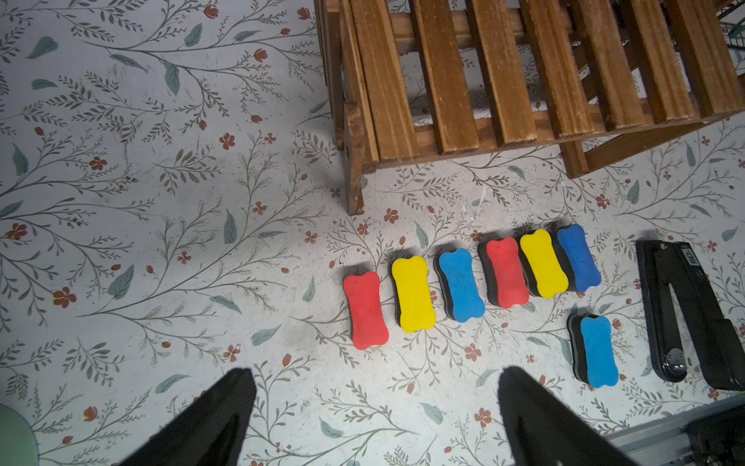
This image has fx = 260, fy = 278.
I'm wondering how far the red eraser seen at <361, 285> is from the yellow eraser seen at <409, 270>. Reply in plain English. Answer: distance from the yellow eraser seen at <409, 270> to the red eraser seen at <361, 285> is roughly 5.3 centimetres
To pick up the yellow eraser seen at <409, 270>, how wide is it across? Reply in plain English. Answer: Measured across, the yellow eraser seen at <409, 270> comes to 3.4 centimetres.
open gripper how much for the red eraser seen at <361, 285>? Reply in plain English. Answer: The width across the red eraser seen at <361, 285> works out to 3.1 centimetres.
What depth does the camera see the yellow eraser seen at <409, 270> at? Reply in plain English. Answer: The distance between the lens and the yellow eraser seen at <409, 270> is 27.2 centimetres.
